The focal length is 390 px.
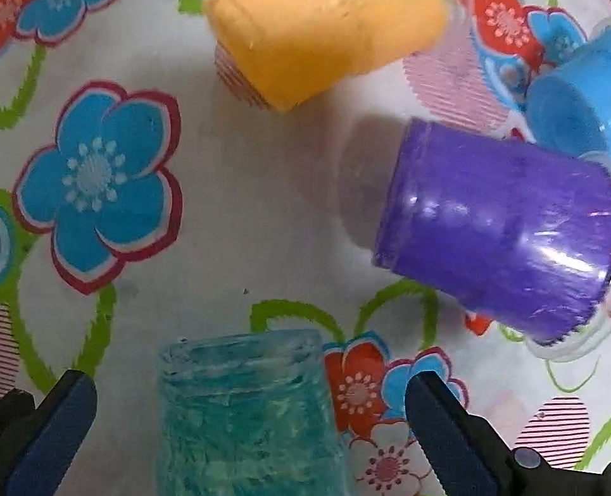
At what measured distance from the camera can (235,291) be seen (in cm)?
15.0

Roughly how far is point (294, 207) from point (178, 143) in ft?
0.185

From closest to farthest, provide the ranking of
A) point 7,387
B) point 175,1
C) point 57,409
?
1. point 57,409
2. point 7,387
3. point 175,1

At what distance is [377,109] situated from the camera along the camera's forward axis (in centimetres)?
16.3

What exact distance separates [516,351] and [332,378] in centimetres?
8.7

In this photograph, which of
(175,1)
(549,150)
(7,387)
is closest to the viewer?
(549,150)

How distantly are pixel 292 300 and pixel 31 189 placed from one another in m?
0.131

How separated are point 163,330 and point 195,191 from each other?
0.192 feet

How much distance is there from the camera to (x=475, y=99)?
0.168m

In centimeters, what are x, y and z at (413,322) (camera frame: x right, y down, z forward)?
(4.5, 3.0, 15.4)

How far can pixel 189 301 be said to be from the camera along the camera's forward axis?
0.488ft

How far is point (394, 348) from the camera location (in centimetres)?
15.2

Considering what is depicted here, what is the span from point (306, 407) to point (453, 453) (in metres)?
0.042

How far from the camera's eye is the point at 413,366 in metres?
0.152

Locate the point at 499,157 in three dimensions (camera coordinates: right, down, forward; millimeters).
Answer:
(58, -27, 104)

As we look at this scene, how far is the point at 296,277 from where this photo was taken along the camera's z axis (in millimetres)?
153

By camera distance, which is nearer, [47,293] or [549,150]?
[549,150]

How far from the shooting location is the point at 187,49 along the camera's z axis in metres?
0.160

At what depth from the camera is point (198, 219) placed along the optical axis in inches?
6.00

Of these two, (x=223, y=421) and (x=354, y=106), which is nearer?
(x=223, y=421)

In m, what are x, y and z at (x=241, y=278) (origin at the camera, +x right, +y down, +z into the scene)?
(-0.025, 0.012, 0.151)

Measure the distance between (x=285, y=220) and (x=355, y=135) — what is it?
4.8 cm

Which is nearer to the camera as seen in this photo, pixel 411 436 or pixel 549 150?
pixel 549 150
